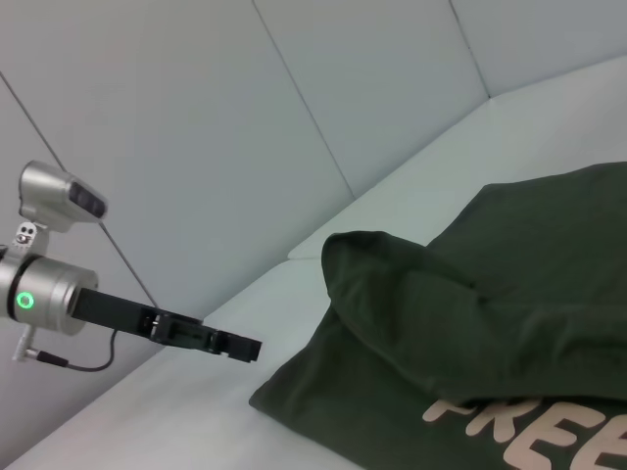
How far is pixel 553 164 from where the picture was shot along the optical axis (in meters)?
0.712

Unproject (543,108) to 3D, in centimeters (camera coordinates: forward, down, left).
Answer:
(96.4, -20.7, -36.1)

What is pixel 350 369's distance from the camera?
1.636 feet

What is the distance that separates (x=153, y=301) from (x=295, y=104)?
39.3cm

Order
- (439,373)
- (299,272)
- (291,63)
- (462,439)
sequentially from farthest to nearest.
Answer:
1. (291,63)
2. (299,272)
3. (439,373)
4. (462,439)

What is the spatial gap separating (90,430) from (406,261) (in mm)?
422

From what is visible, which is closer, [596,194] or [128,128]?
[596,194]

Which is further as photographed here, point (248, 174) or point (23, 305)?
point (248, 174)

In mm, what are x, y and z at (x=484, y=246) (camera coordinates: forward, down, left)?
(596, 10, -165)

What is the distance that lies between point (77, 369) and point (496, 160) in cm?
64.0

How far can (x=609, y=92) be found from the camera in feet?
2.820

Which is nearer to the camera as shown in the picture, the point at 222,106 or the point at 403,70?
the point at 222,106

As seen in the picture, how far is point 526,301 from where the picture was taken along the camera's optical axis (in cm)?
46.3

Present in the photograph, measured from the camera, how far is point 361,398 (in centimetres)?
45.4

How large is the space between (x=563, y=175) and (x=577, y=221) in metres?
0.132

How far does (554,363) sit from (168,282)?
0.609m

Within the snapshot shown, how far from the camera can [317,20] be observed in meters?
1.011

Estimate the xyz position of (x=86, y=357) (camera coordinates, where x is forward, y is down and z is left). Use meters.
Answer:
(0.800, 0.163, 0.311)

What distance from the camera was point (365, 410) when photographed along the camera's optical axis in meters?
0.435

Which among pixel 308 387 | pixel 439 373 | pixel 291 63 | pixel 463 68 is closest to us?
pixel 439 373

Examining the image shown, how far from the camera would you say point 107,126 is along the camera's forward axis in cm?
82.1

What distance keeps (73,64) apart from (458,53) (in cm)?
72.9

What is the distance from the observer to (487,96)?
1.232 metres
